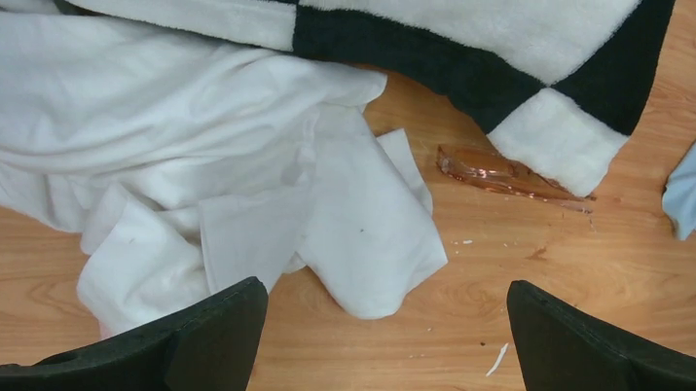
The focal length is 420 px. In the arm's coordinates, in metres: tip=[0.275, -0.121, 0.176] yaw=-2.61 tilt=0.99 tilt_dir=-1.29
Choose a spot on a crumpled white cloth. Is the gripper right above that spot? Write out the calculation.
Crumpled white cloth: at (211, 170)
Where the gripper would land: (312, 273)
Error right in the image ≈ -0.064 m
Error up in the image ≈ 0.059 m
Image right, in the arm's axes = (cos(yaw), sin(yaw)) = (cos(-2.61), sin(-2.61)) = (-0.862, -0.507)
Image up, in the arm's axes = (-sin(yaw), cos(yaw)) = (0.507, -0.862)
Move = error right × image right + error up × image up = -0.064 × (-0.862, -0.507) + 0.059 × (0.507, -0.862) = (0.085, -0.018) m
Target = tip + move = (0.275, -0.121) + (0.085, -0.018) = (0.360, -0.139) m
Distance to move = √(0.085² + (-0.018)²) = 0.087 m
Lined up (within 0.02 m)? 0.087 ≥ 0.02, so no
